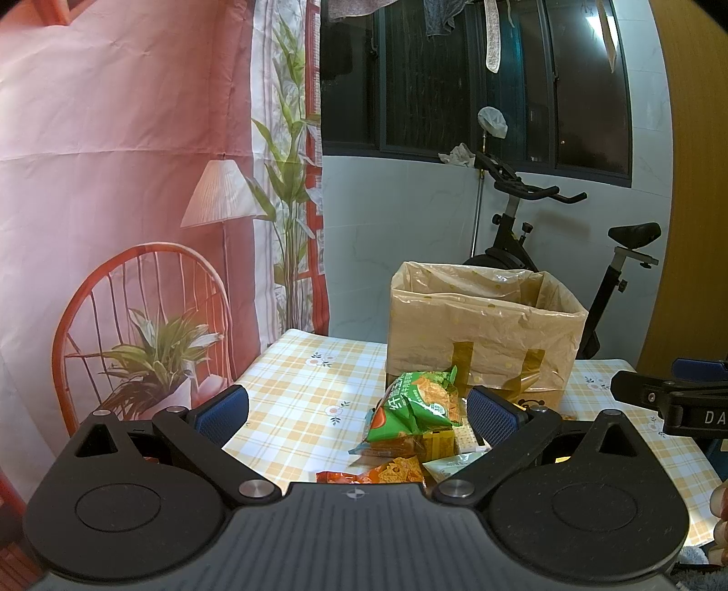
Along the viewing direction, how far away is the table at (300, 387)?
63.1 centimetres
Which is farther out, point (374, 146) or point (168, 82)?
point (374, 146)
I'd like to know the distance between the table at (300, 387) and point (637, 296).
146.6 centimetres
